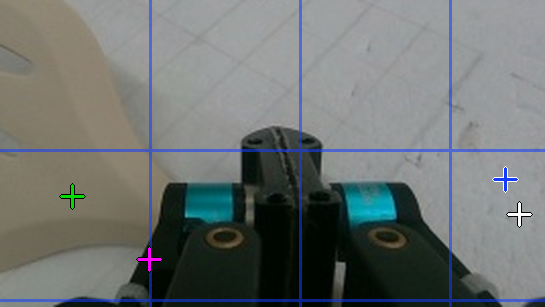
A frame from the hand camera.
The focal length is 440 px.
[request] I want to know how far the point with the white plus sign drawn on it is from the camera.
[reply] 11.7 centimeters
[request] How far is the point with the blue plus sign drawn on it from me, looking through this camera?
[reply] 12.2 centimeters
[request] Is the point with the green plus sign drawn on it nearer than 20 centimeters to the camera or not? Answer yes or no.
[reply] yes
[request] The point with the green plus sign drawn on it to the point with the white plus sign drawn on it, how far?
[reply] 11.2 centimeters
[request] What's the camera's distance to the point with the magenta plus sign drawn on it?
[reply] 7.0 centimeters
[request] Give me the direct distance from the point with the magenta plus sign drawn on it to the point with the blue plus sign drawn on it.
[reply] 9.7 centimeters
